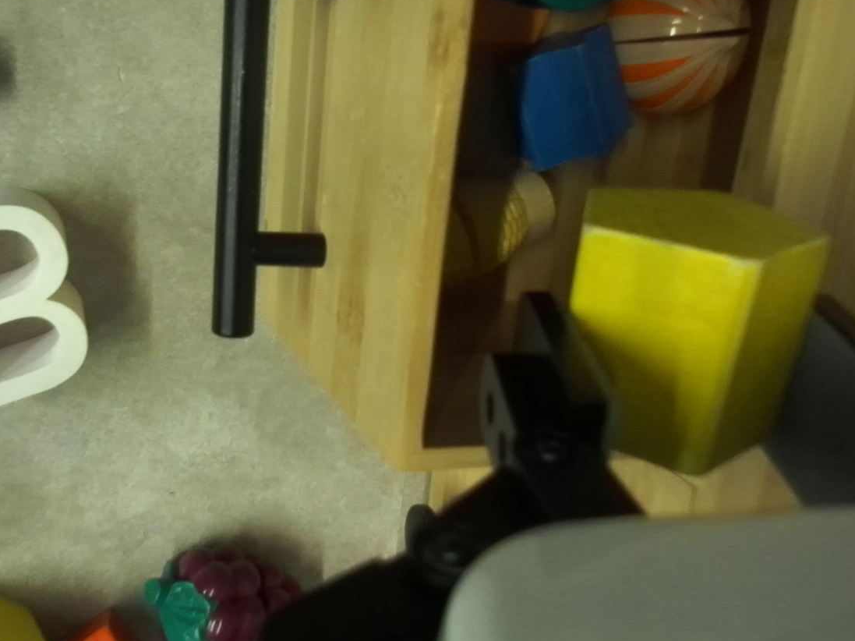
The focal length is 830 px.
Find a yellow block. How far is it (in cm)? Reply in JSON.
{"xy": [699, 268], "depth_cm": 13.3}
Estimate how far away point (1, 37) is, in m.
0.282
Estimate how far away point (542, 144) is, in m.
0.301
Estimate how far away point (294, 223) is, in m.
0.269
